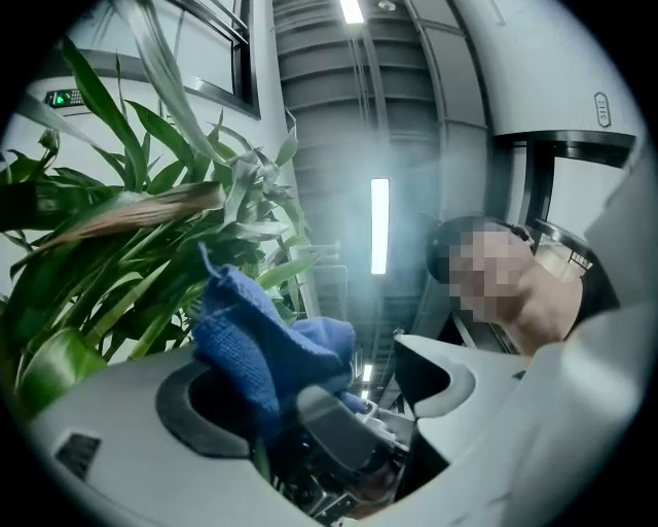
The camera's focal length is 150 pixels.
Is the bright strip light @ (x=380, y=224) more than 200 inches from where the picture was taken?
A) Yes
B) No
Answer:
B) No
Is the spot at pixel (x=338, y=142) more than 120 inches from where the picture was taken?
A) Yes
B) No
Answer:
B) No
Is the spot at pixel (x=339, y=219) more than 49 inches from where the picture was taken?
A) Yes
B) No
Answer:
A) Yes
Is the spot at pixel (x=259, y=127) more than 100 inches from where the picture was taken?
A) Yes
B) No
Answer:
B) No
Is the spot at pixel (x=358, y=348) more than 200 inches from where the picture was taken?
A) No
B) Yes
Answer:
A) No
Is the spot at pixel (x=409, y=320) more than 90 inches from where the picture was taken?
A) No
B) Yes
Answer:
B) Yes
